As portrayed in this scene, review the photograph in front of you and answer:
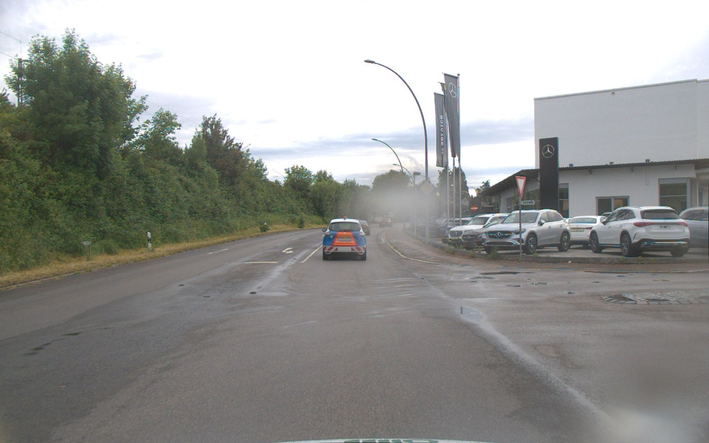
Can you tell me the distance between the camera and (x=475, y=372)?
6231mm

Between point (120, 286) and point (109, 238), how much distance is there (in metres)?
13.5

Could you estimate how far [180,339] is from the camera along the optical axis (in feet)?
25.4

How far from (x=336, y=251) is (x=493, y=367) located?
15848 mm

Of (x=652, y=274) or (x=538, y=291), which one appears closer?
(x=538, y=291)

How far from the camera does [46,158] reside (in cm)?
2758

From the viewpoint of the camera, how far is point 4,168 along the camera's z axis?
71.2ft

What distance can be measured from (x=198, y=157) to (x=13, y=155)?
928 inches

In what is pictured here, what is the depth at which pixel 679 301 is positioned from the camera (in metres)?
10.6

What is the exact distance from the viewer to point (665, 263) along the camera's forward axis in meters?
18.7

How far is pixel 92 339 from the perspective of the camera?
7940 millimetres

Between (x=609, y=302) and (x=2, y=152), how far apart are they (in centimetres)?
2327

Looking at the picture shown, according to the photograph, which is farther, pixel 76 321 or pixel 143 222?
pixel 143 222

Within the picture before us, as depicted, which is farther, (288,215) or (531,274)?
(288,215)

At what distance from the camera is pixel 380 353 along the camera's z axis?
704 cm

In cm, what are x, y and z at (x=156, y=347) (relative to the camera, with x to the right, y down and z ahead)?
(-247, 150, 723)

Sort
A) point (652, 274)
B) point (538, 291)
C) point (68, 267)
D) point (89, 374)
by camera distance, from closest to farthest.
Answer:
point (89, 374)
point (538, 291)
point (652, 274)
point (68, 267)

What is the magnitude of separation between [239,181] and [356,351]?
2047 inches

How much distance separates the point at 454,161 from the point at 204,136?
96.8ft

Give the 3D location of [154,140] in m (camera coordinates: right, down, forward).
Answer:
(-14.04, -5.02, 40.62)

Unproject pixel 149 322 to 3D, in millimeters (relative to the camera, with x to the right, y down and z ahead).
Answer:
(-3286, 1542, 9267)

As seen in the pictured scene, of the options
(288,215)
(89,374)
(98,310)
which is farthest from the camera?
(288,215)

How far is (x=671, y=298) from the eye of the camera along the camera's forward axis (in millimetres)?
11037
